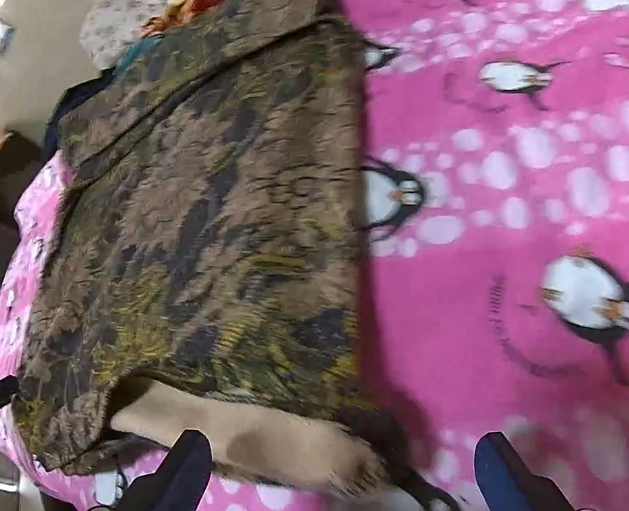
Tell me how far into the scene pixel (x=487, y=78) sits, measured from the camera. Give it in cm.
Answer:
approx. 20.2 cm
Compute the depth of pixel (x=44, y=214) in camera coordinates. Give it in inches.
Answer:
approx. 22.8 in
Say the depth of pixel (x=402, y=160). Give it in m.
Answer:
approx. 0.197 m
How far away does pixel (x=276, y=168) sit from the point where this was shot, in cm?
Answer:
approx. 21.3 cm
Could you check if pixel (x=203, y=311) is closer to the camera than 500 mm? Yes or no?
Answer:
yes
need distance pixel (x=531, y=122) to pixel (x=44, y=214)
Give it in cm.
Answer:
approx. 70.0 cm
